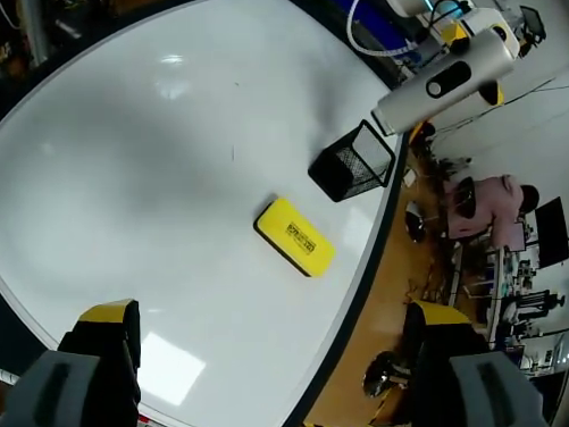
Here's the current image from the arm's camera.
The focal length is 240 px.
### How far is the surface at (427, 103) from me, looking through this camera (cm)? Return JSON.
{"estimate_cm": 19.9}

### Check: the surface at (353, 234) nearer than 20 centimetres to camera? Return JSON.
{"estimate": false}

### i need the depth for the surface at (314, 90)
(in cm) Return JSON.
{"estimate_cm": 42.1}

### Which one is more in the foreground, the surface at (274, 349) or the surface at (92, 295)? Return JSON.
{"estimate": "surface at (92, 295)"}

